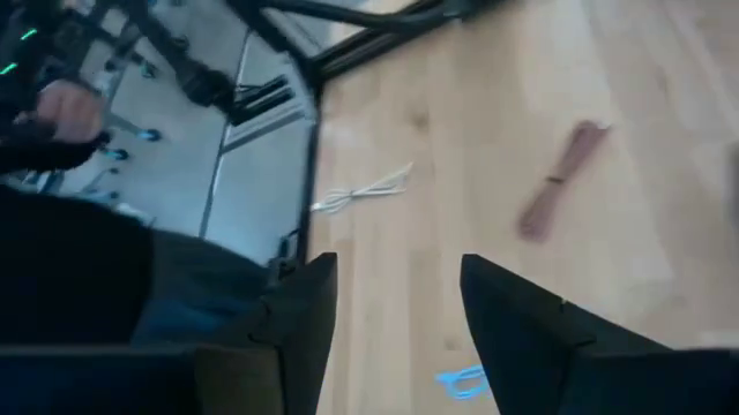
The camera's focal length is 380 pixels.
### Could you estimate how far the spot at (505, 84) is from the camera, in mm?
roughly 541 millimeters

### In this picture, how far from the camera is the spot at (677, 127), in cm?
roughly 39.7 centimeters

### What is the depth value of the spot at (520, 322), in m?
roughly 0.074 meters

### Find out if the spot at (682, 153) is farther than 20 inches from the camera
no

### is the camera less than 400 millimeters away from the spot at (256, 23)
no

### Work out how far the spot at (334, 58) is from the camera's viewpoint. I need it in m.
roughly 0.788 meters

